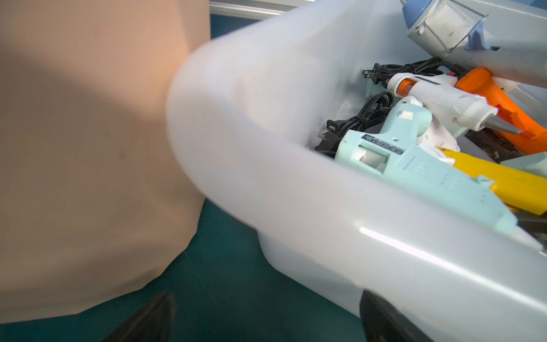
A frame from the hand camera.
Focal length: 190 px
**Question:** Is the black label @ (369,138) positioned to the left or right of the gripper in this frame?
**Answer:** Right

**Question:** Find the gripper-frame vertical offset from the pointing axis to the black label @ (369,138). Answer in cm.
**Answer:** Up by 5.5 centimetres

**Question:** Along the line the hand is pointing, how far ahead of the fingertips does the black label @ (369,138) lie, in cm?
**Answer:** 6.9 centimetres

